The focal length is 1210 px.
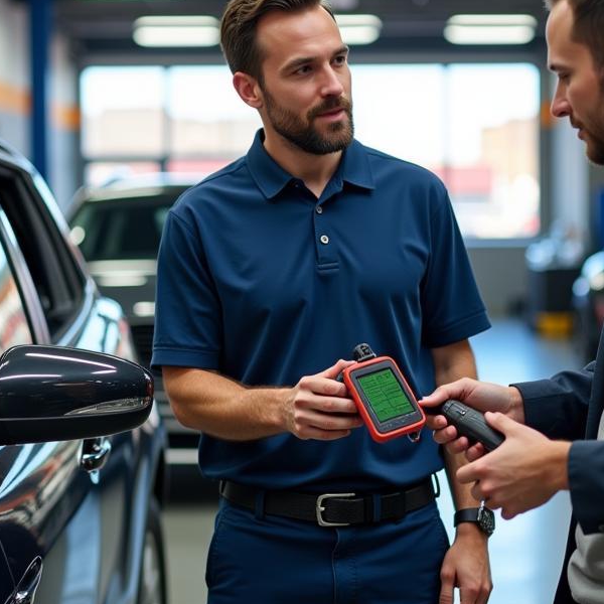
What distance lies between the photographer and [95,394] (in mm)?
1688

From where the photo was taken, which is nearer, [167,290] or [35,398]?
[35,398]

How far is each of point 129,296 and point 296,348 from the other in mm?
4086

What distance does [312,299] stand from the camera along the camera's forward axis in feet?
6.26

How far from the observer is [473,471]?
4.59ft

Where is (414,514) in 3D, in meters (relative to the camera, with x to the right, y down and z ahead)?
(0.18, 0.34, 1.95)

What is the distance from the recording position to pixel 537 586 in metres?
4.74

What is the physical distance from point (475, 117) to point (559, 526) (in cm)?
1374

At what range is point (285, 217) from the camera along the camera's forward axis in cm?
196

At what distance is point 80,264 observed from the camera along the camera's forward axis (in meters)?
3.13

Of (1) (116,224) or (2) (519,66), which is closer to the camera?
(1) (116,224)

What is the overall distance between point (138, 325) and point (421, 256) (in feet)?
12.4

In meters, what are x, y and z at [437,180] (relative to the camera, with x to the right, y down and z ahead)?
(0.23, -0.21, 2.06)

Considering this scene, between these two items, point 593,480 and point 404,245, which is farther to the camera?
point 404,245

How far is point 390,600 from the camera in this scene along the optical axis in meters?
1.88

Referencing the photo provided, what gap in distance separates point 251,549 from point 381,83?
17215 millimetres

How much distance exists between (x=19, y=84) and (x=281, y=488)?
14021 millimetres

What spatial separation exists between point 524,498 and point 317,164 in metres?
0.79

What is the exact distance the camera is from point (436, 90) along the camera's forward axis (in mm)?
18699

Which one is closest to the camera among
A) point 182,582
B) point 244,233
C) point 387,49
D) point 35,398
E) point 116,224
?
point 35,398

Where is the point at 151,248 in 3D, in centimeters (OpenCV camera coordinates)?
(-81, -29, 653)

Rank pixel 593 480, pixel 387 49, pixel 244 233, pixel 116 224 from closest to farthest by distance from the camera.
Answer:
pixel 593 480, pixel 244 233, pixel 116 224, pixel 387 49

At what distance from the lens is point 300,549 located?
6.15ft
